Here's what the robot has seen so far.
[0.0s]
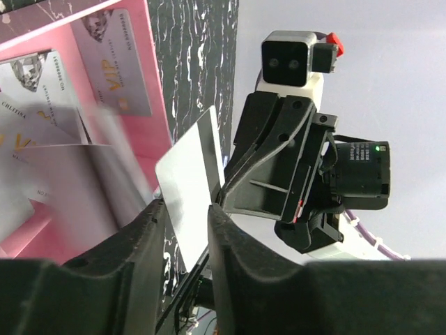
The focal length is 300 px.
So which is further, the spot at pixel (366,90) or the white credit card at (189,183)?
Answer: The spot at pixel (366,90).
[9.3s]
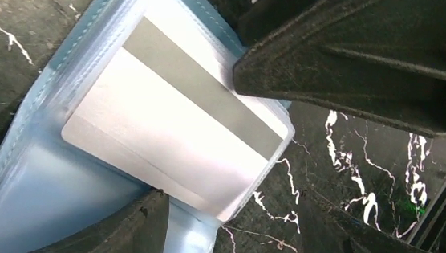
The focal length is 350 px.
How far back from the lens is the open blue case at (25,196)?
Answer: About 12.0 cm.
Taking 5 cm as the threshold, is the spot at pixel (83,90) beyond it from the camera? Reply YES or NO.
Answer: YES.
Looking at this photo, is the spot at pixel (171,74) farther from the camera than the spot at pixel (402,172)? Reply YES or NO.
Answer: NO.
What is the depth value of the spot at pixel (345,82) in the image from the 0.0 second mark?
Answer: About 71.2 cm.
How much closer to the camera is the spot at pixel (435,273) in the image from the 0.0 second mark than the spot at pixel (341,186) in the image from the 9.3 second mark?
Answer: 21.1 cm.
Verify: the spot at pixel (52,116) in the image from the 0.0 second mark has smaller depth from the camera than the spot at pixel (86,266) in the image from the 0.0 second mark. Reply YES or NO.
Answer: NO.
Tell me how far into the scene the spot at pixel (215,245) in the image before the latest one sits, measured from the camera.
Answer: About 10.1 cm.
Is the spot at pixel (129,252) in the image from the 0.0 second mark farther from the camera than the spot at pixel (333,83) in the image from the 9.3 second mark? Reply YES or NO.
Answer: NO.
